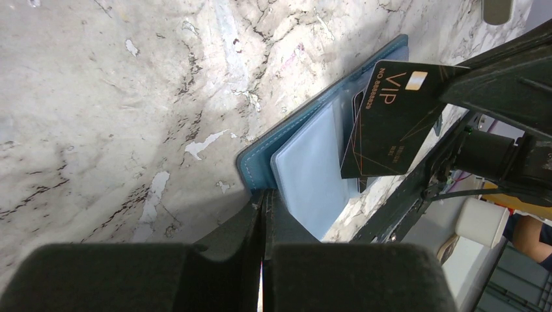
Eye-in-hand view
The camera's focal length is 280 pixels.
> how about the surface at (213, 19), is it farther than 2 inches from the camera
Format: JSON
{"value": true}
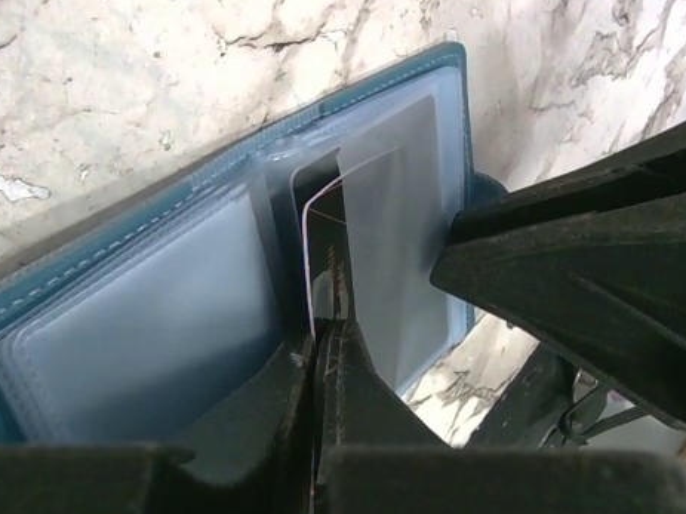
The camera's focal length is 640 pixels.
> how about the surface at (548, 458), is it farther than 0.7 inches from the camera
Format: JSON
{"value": true}
